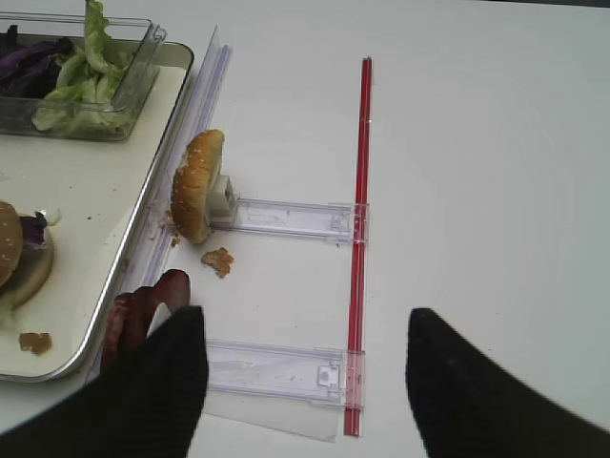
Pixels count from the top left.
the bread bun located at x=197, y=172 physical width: 1.1 inches
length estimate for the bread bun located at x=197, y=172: 3.2 inches
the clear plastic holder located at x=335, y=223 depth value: 15.8 inches
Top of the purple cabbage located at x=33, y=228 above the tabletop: 1.7 inches
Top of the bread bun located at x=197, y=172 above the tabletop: 3.1 inches
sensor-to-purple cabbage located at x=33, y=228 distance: 13.8 inches
